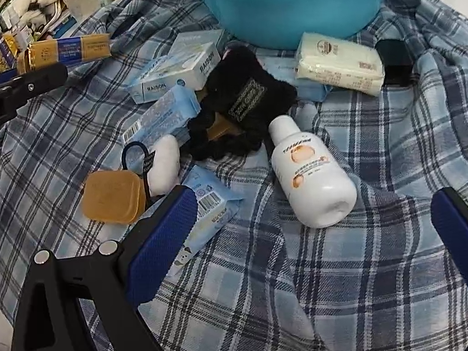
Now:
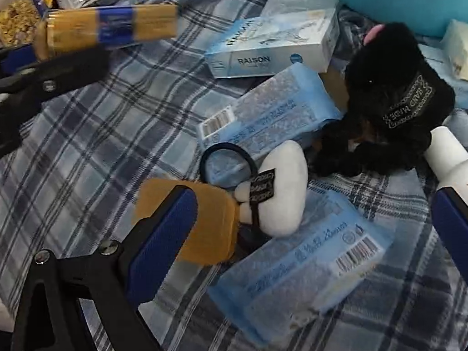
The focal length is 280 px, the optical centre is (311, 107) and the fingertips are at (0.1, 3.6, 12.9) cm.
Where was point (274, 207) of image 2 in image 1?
[151, 174]
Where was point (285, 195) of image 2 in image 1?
[157, 165]
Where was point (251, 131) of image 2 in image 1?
[148, 133]
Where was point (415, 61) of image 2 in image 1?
[251, 71]
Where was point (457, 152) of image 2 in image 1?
[287, 132]
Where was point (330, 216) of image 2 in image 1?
[191, 180]
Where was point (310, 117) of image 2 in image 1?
[179, 118]
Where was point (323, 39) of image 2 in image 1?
[195, 66]
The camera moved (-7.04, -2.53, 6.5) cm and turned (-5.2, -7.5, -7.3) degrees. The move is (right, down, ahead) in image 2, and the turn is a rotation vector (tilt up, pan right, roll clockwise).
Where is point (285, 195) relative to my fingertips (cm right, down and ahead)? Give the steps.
Same point in image 1: (157, 165)
Lens distortion: too large to triangulate
Depth ≈ 11.2 cm
Right of the camera = (x − centre x) × depth / focal length = (285 − 311) × 11.2 / 280 = -1.0 cm
Down from the camera = (y − centre y) × depth / focal length = (195 − 107) × 11.2 / 280 = 3.5 cm
Offset = (right, down, depth) − fingertips = (-1.0, 3.5, 11.2) − (0.1, 3.6, 12.9) = (-1.1, -0.1, -1.7) cm
Between the fingers? yes
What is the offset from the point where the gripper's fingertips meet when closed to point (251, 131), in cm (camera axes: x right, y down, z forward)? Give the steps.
Same point in image 1: (148, 133)
Lens distortion: too large to triangulate
Depth ≈ 14.5 cm
Right of the camera = (x − centre x) × depth / focal length = (251 − 311) × 14.5 / 280 = -3.1 cm
Down from the camera = (y − centre y) × depth / focal length = (131 − 107) × 14.5 / 280 = 1.2 cm
Offset = (right, down, depth) − fingertips = (-3.1, 1.2, 14.5) − (0.1, 3.6, 12.9) = (-3.2, -2.4, 1.6) cm
Between the fingers? no
